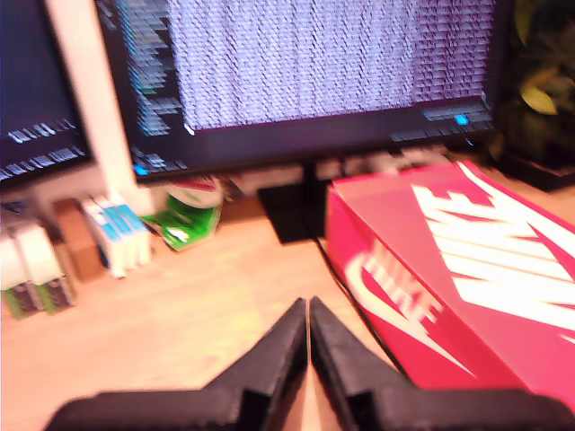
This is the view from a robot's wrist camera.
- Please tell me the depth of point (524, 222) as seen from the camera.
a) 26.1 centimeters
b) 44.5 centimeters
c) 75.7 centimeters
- b) 44.5 centimeters
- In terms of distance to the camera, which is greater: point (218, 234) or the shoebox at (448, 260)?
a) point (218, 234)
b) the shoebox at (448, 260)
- a) point (218, 234)
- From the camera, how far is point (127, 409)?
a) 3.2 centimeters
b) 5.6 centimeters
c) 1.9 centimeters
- b) 5.6 centimeters
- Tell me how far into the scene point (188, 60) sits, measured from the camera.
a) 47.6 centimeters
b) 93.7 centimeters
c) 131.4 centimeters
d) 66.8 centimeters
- a) 47.6 centimeters
